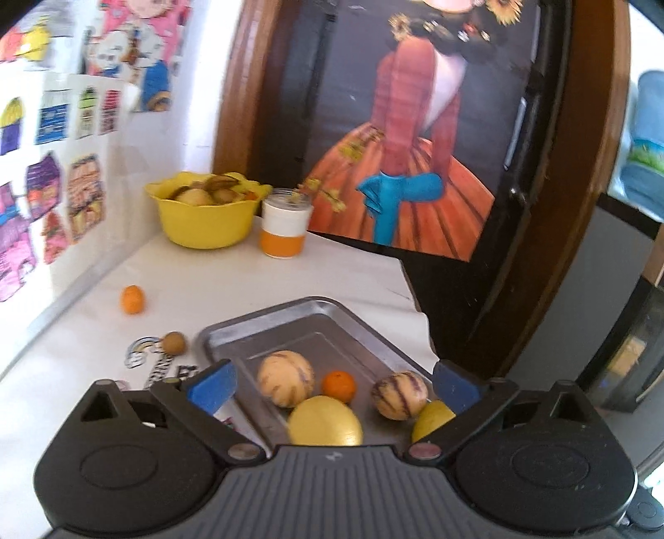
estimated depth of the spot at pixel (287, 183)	81.0cm
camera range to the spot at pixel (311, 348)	34.8cm
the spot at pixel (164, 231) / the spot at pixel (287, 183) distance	42.6cm
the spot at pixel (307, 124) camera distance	72.9cm
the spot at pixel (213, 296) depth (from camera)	39.3cm
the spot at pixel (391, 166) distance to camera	80.0cm
